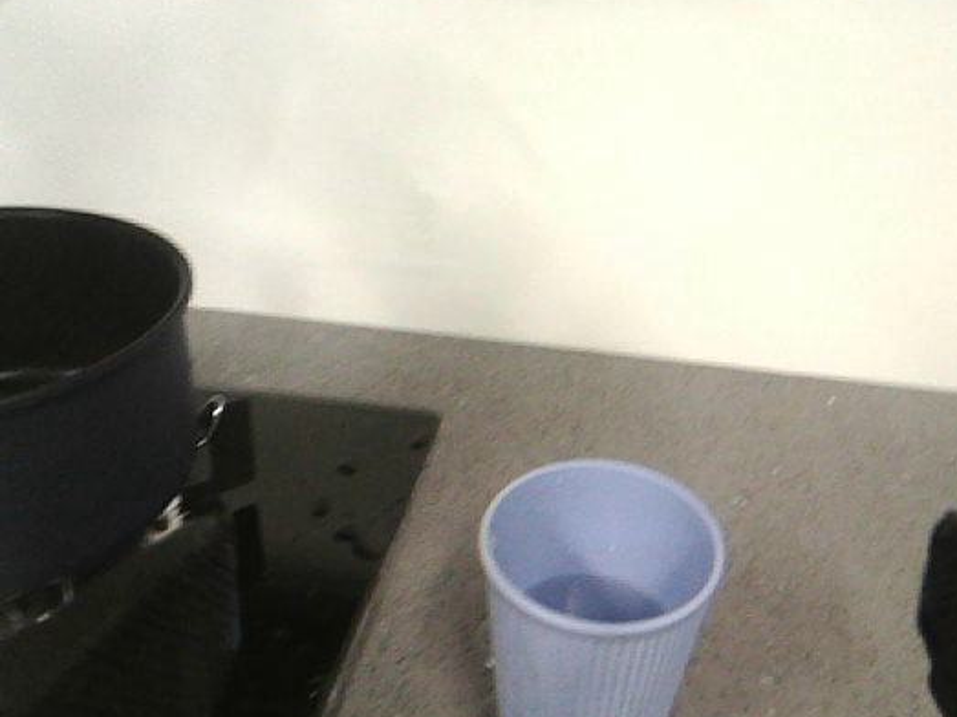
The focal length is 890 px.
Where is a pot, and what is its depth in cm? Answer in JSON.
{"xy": [96, 289], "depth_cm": 39.7}
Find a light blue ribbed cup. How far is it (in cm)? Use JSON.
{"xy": [599, 551], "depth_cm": 34.9}
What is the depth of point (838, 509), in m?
0.51
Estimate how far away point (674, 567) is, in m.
0.33
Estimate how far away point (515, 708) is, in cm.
31.0
